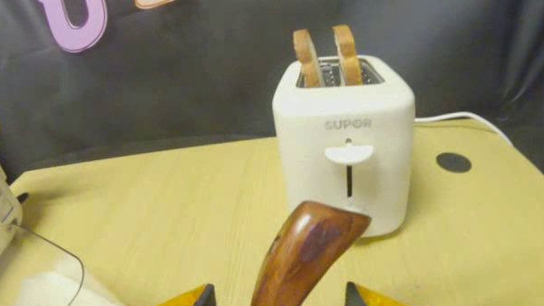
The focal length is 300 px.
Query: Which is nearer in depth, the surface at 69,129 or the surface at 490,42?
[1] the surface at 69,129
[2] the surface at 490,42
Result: 2
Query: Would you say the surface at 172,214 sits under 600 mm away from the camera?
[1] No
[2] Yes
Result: 2
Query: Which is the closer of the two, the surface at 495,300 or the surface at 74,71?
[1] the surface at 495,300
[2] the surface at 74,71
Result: 1
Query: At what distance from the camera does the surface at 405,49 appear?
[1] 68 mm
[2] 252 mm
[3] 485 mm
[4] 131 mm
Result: 3
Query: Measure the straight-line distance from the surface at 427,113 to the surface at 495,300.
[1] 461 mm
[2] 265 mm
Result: 1
